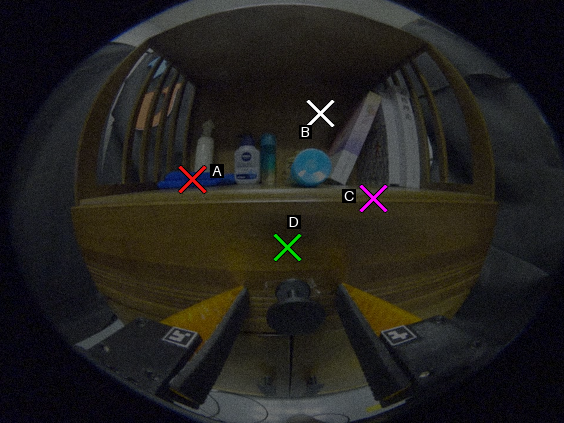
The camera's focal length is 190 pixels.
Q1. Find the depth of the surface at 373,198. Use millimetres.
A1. Somewhere near 125 mm.

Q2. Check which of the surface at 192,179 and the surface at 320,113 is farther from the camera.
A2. I'd go with the surface at 320,113.

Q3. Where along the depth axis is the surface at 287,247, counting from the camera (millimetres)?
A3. Approximately 130 mm.

